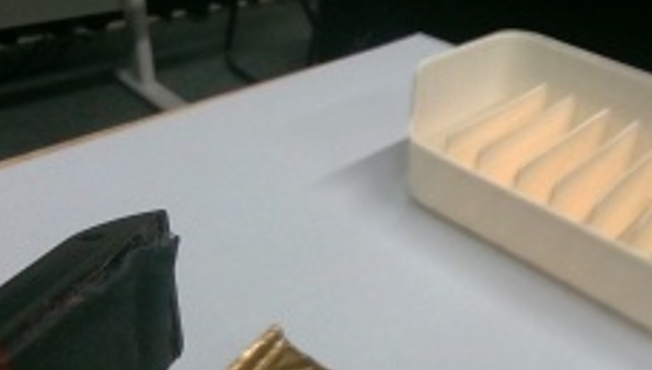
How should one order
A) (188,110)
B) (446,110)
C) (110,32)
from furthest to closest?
(110,32) → (188,110) → (446,110)

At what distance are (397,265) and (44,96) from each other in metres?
1.718

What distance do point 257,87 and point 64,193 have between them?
202 mm

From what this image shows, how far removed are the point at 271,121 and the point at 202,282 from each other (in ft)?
0.637

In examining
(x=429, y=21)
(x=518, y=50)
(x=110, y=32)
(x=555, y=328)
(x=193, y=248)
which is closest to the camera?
(x=555, y=328)

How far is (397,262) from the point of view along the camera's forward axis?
36.8cm

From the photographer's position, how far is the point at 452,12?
1.240m

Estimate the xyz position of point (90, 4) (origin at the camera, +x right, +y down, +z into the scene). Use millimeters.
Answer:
(-592, -460, 1711)

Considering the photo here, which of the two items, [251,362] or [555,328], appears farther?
[555,328]

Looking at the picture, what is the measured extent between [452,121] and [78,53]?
6.281ft

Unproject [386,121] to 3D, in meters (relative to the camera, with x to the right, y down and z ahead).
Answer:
(0.052, -0.052, 0.522)

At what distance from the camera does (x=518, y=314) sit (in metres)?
0.333

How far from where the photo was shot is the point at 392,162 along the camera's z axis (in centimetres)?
46.4

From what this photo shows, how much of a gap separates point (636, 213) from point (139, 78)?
1.677 meters

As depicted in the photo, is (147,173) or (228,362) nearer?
(228,362)

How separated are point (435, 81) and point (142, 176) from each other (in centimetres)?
20.2

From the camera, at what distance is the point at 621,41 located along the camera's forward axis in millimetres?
912

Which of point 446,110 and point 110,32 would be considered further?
point 110,32

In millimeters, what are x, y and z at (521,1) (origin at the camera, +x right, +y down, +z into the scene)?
(346, -326, 1077)

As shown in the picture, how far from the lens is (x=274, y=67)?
81.82 inches

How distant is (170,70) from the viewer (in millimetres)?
2010

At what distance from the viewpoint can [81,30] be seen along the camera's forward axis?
2154mm

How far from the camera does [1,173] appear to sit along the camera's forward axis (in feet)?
1.389
